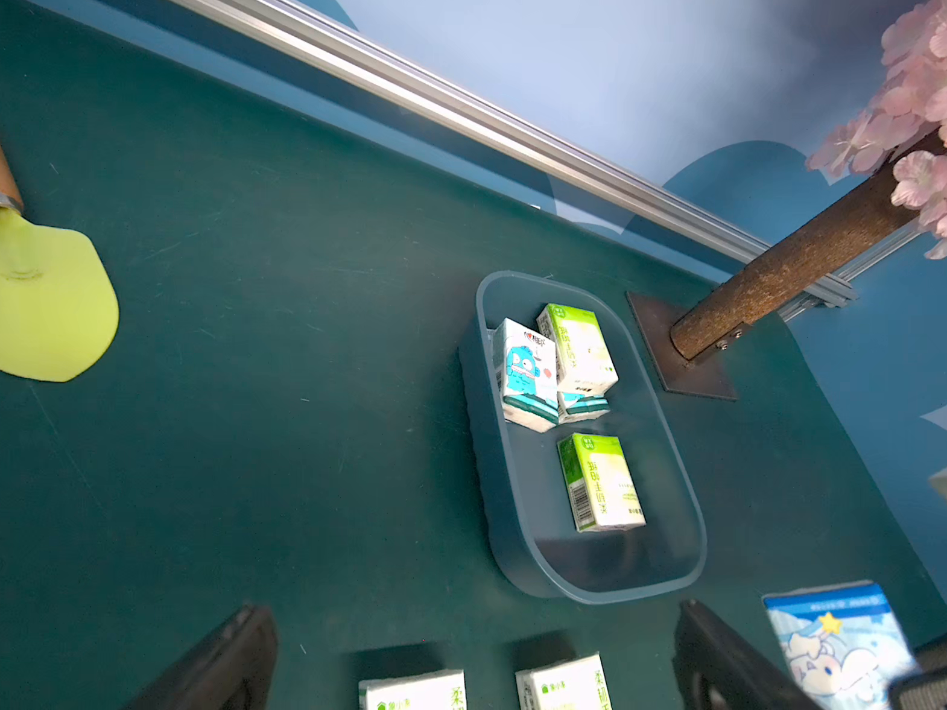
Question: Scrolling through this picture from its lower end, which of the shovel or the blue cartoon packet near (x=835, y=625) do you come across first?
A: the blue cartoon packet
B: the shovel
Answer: A

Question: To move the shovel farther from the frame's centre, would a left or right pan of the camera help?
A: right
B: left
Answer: A

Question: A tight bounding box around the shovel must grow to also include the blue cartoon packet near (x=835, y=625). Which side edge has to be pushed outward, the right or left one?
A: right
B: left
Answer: A

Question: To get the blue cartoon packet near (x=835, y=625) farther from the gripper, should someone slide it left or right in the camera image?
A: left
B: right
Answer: B

